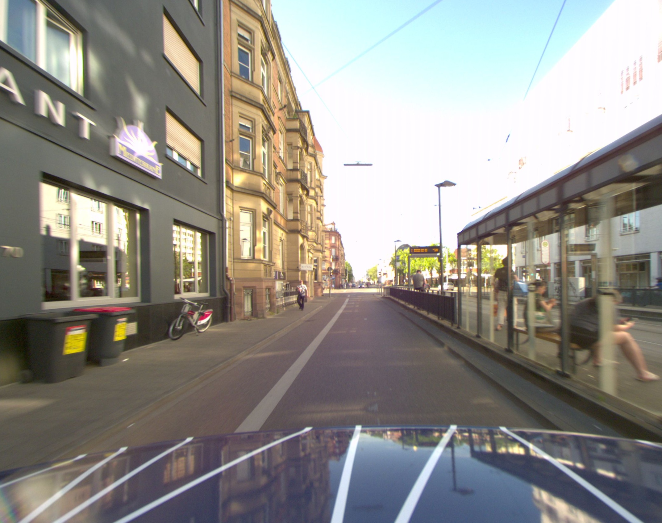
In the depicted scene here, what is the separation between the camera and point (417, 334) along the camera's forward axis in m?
8.26

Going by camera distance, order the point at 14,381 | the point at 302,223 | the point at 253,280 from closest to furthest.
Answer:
the point at 14,381 → the point at 253,280 → the point at 302,223

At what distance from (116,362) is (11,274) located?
210 centimetres

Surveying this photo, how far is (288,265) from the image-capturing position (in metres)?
21.9

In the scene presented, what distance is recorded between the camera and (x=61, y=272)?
5.79 meters

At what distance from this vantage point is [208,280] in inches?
423

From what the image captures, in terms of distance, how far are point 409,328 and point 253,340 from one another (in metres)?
5.01

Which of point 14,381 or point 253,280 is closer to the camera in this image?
point 14,381

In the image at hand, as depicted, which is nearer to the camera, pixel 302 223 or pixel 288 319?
pixel 288 319

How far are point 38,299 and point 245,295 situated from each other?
861 centimetres

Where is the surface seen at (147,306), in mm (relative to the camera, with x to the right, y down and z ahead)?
(-4464, 1142, 7392)

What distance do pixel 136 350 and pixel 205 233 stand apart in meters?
4.58

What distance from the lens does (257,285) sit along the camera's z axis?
12.6 meters

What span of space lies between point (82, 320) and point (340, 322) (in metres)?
8.62

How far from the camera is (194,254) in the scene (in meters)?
9.96

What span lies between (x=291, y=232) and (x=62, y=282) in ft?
54.1

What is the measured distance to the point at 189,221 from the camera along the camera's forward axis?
9.43 metres

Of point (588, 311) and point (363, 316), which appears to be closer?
point (588, 311)

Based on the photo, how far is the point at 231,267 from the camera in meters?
11.9

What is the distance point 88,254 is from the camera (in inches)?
462

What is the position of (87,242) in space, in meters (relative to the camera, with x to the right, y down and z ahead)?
(-9.08, -0.64, 11.75)

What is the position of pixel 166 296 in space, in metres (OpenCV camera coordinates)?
(-4.41, 0.99, 8.10)

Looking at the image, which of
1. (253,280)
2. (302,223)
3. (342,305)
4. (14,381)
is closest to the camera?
(14,381)
